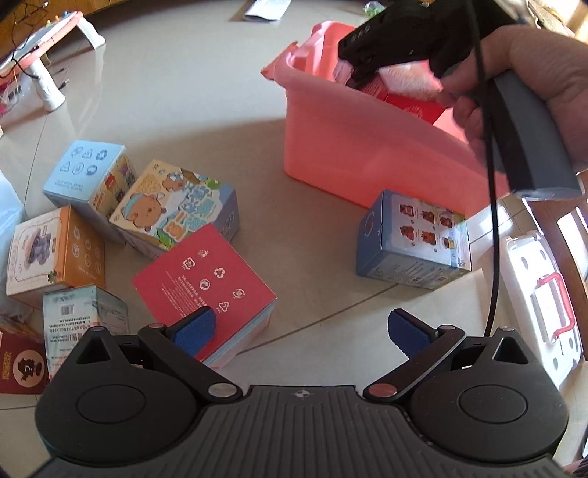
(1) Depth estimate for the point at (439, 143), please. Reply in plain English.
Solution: From the viewpoint of this photo, the point at (439, 143) is 7.3 in away.
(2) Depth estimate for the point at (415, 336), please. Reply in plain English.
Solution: From the viewpoint of this photo, the point at (415, 336) is 4.3 in away.
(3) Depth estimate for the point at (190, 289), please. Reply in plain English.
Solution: From the viewpoint of this photo, the point at (190, 289) is 6.2 in away.
